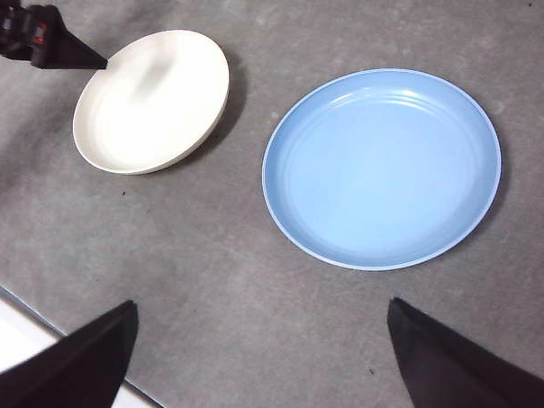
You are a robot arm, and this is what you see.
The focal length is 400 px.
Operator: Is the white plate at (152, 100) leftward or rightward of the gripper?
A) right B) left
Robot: B) left
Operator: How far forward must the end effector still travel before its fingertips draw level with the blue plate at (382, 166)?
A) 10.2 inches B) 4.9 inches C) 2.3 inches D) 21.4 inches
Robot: A) 10.2 inches
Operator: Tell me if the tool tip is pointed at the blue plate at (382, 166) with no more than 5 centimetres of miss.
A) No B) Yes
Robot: A) No
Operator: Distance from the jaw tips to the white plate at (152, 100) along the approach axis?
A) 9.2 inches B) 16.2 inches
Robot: B) 16.2 inches
